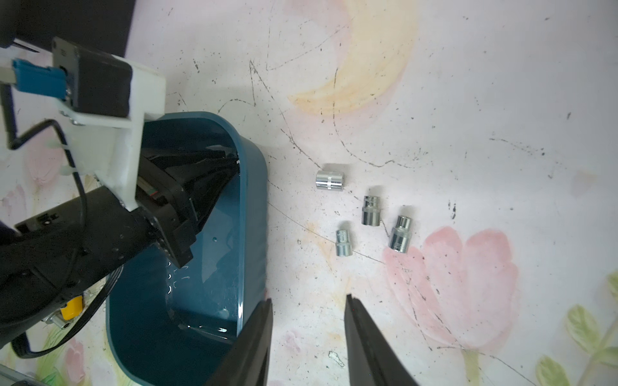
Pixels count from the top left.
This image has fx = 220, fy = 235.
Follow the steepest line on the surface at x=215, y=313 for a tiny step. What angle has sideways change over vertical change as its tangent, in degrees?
88 deg
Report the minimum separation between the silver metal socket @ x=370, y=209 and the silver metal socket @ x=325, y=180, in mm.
23 mm
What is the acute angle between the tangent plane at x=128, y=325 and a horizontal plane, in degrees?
81 deg
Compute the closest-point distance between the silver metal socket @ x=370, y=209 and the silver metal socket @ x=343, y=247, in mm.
18 mm
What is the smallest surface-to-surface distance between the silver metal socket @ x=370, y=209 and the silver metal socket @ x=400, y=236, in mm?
13 mm
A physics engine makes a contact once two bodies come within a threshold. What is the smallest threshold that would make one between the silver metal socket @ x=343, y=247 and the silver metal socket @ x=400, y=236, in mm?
34 mm
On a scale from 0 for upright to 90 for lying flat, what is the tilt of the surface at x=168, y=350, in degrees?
5 deg
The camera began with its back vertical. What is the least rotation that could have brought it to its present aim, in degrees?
74 deg
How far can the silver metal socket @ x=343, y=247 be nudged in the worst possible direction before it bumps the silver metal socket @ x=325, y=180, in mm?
37 mm
